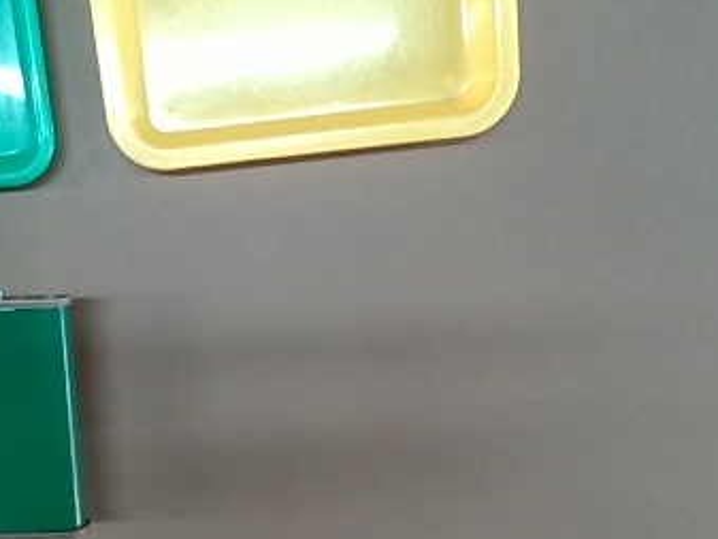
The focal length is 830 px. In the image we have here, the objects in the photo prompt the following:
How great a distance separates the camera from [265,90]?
56.3cm

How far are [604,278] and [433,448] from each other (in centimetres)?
16.7

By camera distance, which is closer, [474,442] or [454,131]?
[454,131]

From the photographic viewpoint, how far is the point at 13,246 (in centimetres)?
55.1

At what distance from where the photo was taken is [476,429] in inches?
23.74

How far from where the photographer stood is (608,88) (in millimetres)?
588

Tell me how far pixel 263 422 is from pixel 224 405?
0.099 feet

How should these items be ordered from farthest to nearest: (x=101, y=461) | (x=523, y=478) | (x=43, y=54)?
1. (x=523, y=478)
2. (x=101, y=461)
3. (x=43, y=54)

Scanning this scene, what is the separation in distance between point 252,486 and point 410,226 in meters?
0.217

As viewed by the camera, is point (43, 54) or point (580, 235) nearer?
point (43, 54)

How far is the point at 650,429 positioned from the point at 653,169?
0.184 metres

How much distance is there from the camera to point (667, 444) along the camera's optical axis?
2.037 ft

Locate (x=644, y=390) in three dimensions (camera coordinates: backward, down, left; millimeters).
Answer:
(-614, 88, -201)

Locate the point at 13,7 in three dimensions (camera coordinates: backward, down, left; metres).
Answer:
(-0.533, -0.172, 0.226)

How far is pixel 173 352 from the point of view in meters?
0.571

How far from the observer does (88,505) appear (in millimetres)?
574

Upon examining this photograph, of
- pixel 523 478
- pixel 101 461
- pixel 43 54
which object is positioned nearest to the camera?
pixel 43 54

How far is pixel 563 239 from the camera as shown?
59.6 centimetres

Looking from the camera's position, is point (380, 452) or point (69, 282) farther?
point (380, 452)

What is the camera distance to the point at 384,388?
592mm

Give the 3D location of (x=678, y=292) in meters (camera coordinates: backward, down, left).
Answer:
(-0.609, 0.018, -0.219)

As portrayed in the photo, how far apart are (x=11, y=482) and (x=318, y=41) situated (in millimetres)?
354

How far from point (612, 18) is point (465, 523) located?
1.183ft
